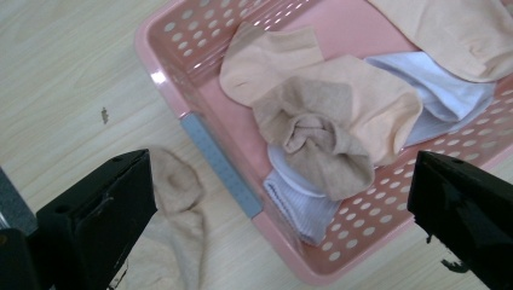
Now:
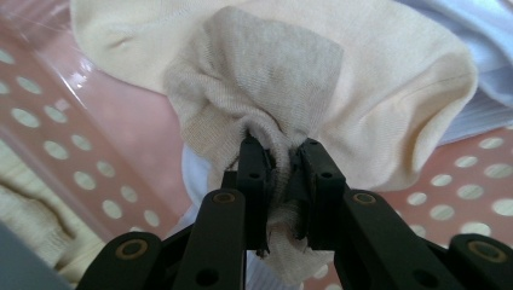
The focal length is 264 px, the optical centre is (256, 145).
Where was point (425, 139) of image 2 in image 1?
[399, 136]
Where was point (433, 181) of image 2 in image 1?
[408, 162]
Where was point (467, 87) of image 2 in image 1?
[418, 109]
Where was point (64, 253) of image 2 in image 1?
[194, 198]
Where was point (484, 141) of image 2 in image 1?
[437, 141]
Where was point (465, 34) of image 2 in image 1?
[415, 84]
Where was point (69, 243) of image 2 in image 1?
[198, 192]
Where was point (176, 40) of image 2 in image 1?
[268, 84]
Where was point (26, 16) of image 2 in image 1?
[197, 71]
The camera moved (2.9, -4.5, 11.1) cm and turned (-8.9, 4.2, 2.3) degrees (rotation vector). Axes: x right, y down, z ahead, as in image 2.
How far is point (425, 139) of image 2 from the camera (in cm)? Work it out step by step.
Same point in image 1: (399, 136)
Lens distortion: small
Without the rotation = (399, 136) rotated by (8.9, -4.2, -2.3) degrees = (376, 90)
Parallax in x = 376 - 425 = -49 px
Pixels from centre = 376 - 256 = 120 px
Depth = (focal length * move right - pixels from centre * move ahead) / parallax = (264 * 2.9 - 120 * 11.1) / (-49) = (765.6 - 1332) / (-49) = -566.4 / (-49) = 11.6 cm
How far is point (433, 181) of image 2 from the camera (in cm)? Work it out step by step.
Same point in image 1: (408, 162)
Lens distortion: small
Without the rotation = (408, 162) rotated by (8.9, -4.2, -2.3) degrees = (383, 115)
Parallax in y = 115 - 181 = -66 px
Pixels from centre = 115 - 145 = -30 px
Depth = (focal length * move down - pixels from centre * move ahead) / parallax = (264 * (-4.5) - (-30) * 11.1) / (-66) = (-1188 - (-333)) / (-66) = -855 / (-66) = 13.0 cm
